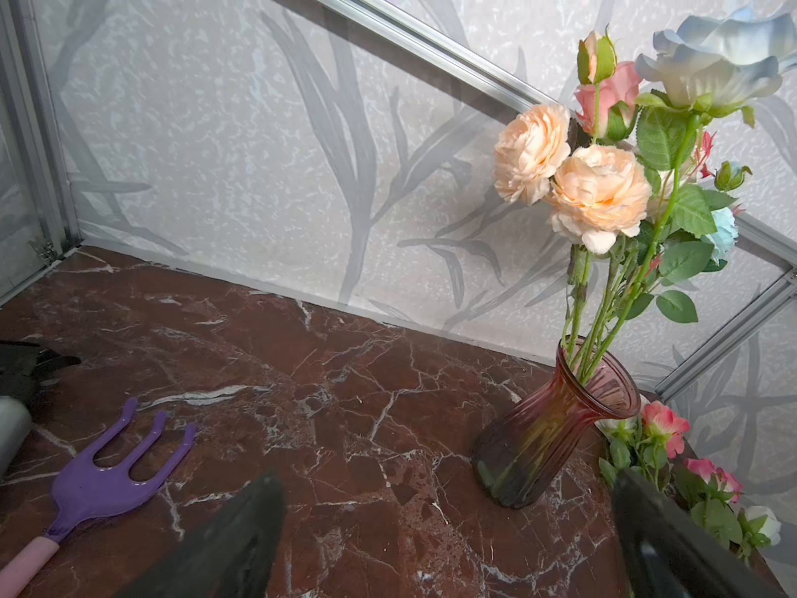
Input: Is the white-blue rose seen at <719, 57> beyond where the jaws end up after a 3 inches advance along their pointing direction?
Output: yep
Input: Is the purple plastic fork beyond where the jaws end up after a 2 inches advance along their pointing direction?
Output: yep
Input: Is the red vase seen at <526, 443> beyond where the jaws end up after a 4 inches advance along their pointing direction?
Output: yep
Input: The white-blue rose seen at <719, 57> - up or down from the gripper's centerline in the wrist image?
Output: up
Input: what in-plane offset gets the end effector aligned with the purple plastic fork in the wrist cam view
A rough figure will do.
Output: 12 inches to the left, 7 inches down
Input: Should you shift left or right to be lined up with the white-blue rose seen at <719, 57>?
Output: right
